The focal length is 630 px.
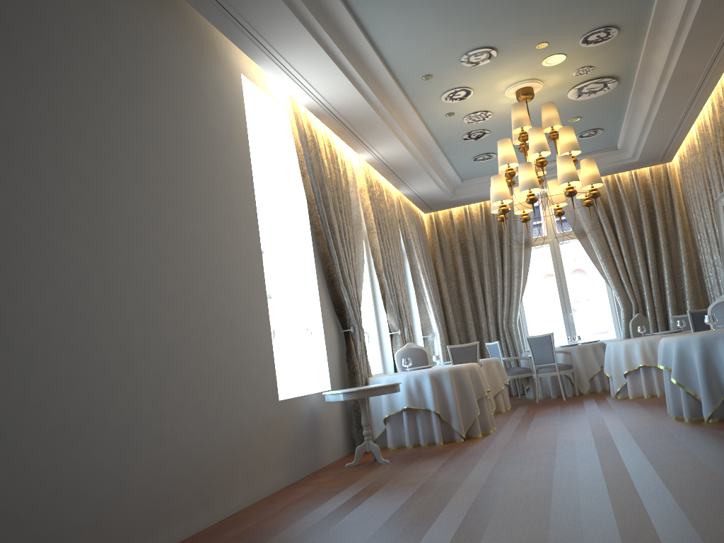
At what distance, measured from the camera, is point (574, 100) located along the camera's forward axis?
903 centimetres

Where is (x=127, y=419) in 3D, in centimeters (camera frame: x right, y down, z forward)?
(-144, 91, 386)

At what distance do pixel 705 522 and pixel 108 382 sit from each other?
3.30 m

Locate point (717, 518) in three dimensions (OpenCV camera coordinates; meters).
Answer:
(1.72, 1.20, 3.03)

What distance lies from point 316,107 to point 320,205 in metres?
1.15

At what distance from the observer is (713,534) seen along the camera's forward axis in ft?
9.23

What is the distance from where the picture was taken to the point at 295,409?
20.2ft

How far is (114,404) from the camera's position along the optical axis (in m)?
3.77

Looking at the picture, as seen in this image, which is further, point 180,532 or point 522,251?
point 522,251

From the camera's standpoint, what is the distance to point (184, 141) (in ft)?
16.7

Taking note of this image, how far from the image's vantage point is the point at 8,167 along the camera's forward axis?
334cm

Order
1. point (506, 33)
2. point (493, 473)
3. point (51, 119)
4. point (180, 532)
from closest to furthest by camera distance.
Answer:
point (51, 119)
point (180, 532)
point (493, 473)
point (506, 33)

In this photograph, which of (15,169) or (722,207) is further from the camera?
(722,207)

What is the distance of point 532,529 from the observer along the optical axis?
10.8 ft

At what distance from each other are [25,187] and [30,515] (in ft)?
5.58

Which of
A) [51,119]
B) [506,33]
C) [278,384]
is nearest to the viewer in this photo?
[51,119]

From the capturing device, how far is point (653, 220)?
12378mm

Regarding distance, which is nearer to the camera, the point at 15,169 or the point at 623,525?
the point at 623,525

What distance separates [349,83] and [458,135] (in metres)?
3.31

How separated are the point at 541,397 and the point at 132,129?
8768 mm

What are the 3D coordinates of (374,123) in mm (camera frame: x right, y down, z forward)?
(161, -1929, 8165)

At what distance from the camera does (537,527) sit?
10.9 feet

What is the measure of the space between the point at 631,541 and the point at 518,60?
6.04m
